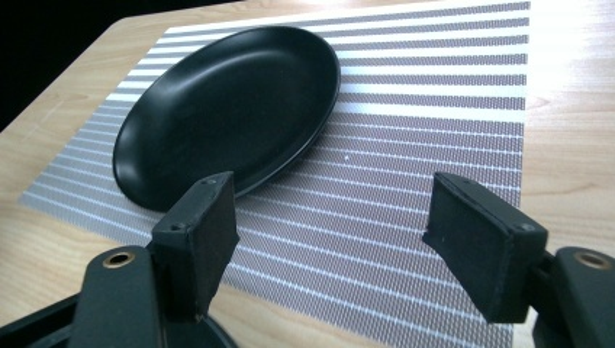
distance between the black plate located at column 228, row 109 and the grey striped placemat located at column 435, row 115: 18 cm.
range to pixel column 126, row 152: 28 cm.
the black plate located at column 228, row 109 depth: 29 cm.
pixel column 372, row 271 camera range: 18 cm.
